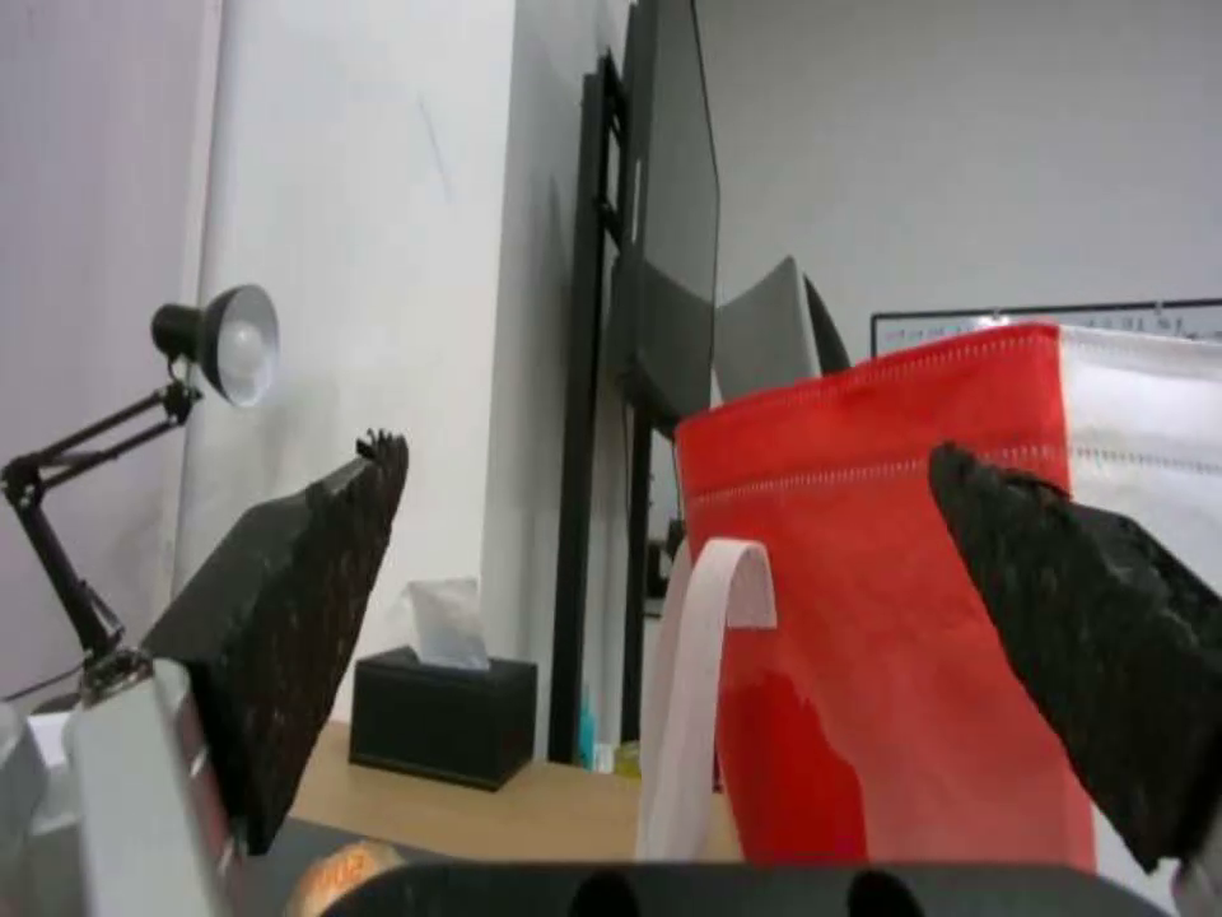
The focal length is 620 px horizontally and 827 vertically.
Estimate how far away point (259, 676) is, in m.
0.075
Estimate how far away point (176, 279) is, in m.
1.011
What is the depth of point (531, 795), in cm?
71.5
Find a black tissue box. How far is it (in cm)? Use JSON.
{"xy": [427, 721], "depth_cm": 74.2}
